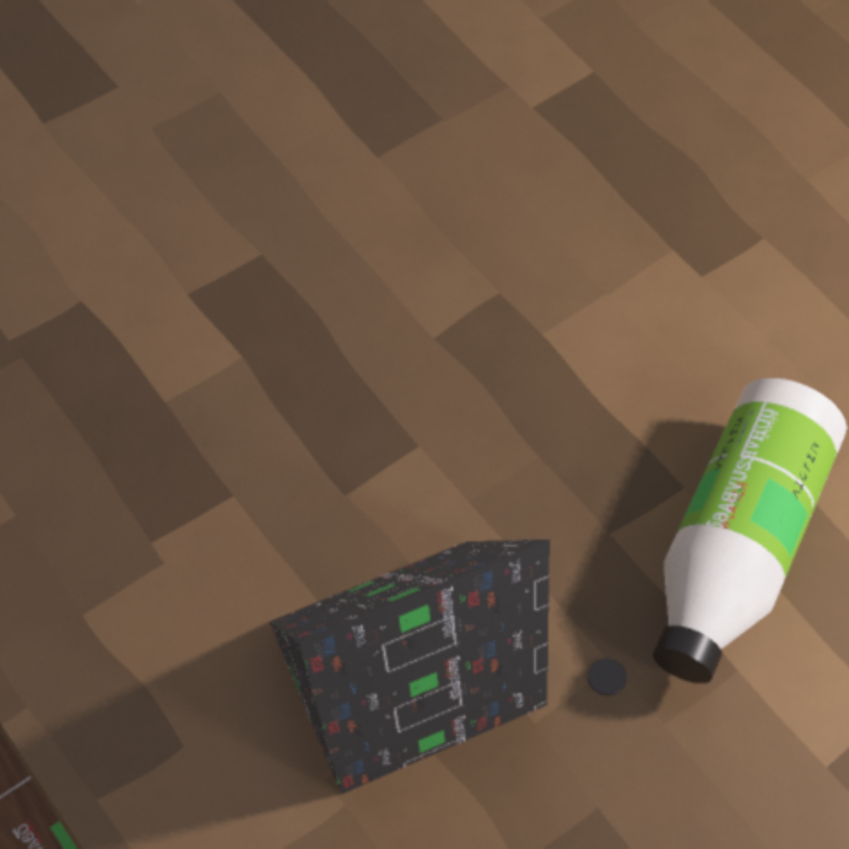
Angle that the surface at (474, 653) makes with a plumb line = 0 deg
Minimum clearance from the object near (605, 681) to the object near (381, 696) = 23 millimetres
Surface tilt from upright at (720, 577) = 63 deg
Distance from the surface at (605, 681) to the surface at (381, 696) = 140 millimetres
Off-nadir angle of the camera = 31 deg
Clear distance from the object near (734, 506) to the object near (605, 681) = 22 millimetres
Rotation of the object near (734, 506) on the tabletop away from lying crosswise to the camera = 64 deg
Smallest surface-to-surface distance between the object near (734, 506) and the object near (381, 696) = 51 millimetres
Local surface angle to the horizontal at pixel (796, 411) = 8 deg
